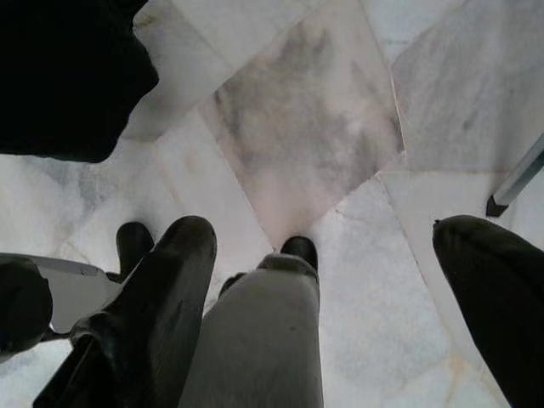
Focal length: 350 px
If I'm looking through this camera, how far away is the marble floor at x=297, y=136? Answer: Approximately 24.9 in.
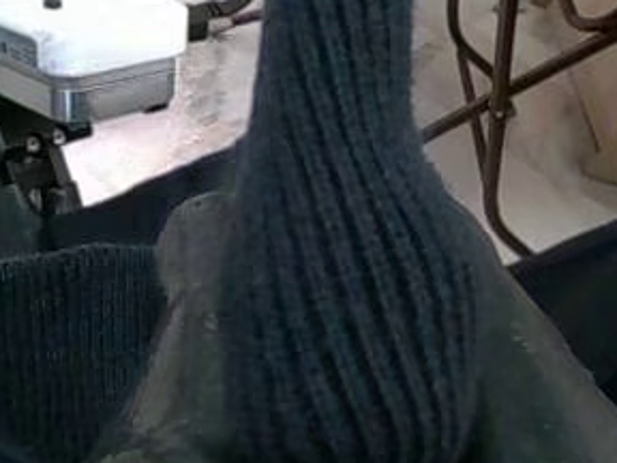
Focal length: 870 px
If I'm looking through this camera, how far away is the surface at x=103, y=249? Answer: Approximately 4.2 in.
